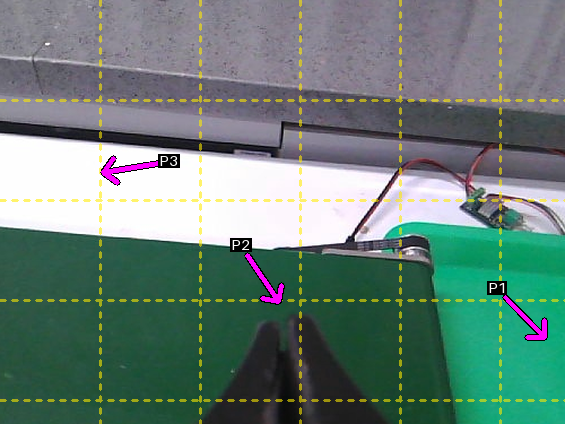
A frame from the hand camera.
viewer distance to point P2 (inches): 14
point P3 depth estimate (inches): 21
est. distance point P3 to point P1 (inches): 16
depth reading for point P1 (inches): 17
